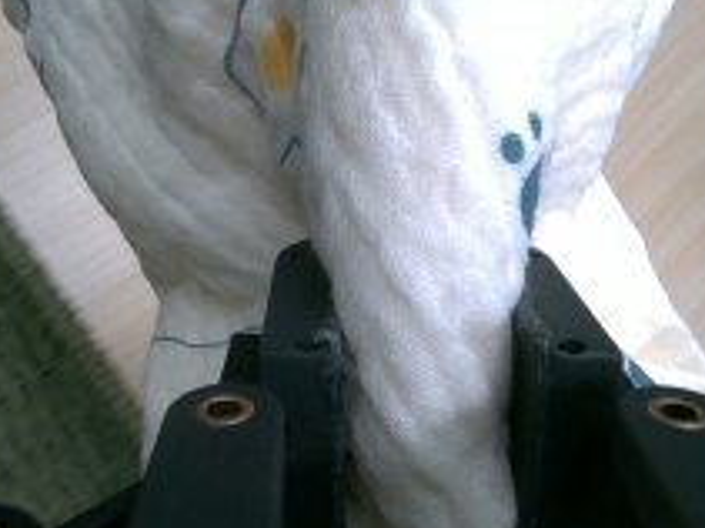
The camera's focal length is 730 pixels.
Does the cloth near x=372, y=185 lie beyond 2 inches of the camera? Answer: yes
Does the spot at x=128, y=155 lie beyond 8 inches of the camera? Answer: no
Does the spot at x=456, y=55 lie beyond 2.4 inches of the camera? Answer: yes
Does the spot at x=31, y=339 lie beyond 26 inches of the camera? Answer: no
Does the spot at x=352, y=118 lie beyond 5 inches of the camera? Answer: no
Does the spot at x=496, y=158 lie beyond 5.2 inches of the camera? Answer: no
